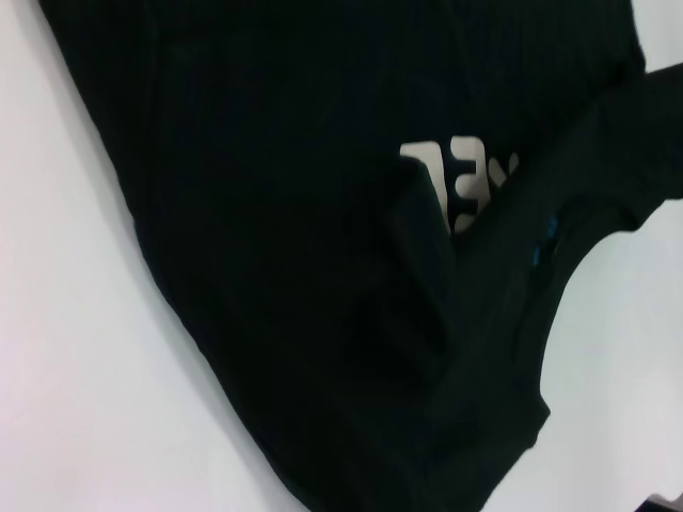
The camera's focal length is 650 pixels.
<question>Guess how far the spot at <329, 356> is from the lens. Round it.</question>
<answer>26 centimetres</answer>
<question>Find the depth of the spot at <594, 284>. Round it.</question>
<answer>45 centimetres</answer>
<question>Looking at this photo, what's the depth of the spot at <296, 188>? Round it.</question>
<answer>26 centimetres</answer>
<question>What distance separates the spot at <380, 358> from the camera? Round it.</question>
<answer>28 centimetres</answer>
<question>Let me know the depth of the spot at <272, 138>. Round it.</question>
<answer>25 centimetres</answer>
